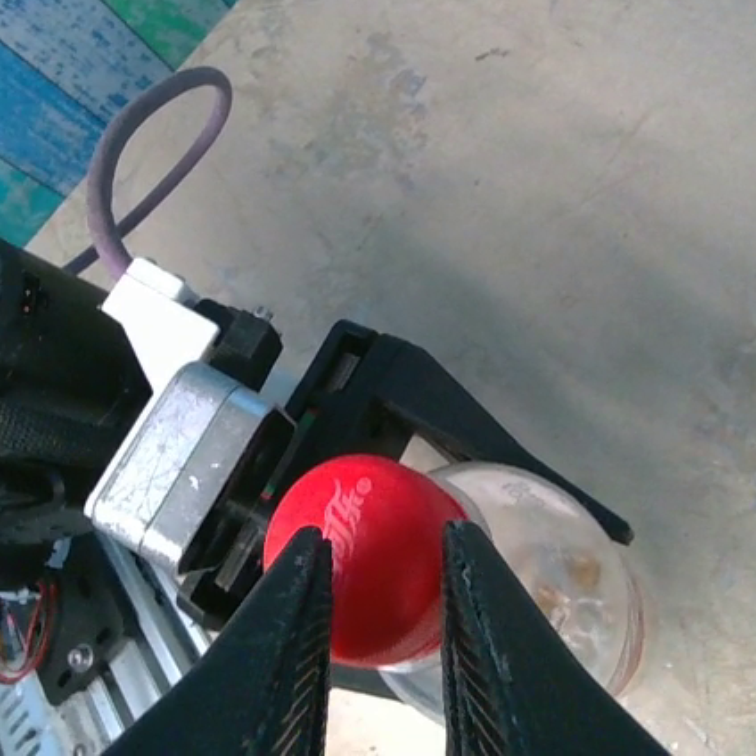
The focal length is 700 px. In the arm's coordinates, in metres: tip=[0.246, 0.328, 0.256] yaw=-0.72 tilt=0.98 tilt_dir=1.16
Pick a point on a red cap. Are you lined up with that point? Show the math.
Red cap: pixel (361, 592)
Where the gripper would land, going straight down: (400, 564)
Error right in the picture ≈ -0.006 m
Error up in the picture ≈ -0.004 m
Picture right, in the arm's axes = (cos(yaw), sin(yaw)) = (cos(-0.72), sin(-0.72)) = (0.752, -0.659)
Picture up, in the arm's axes = (-sin(yaw), cos(yaw)) = (0.659, 0.752)
Move = error right × picture right + error up × picture up = -0.006 × (0.752, -0.659) + (-0.004) × (0.659, 0.752) = (-0.007, 0.001) m
New position = tip + move = (0.246, 0.328) + (-0.007, 0.001) = (0.239, 0.329) m
Distance to move = √((-0.007)² + 0.001²) = 0.007 m
Lined up (within 0.02 m)? 0.007 < 0.02, so yes
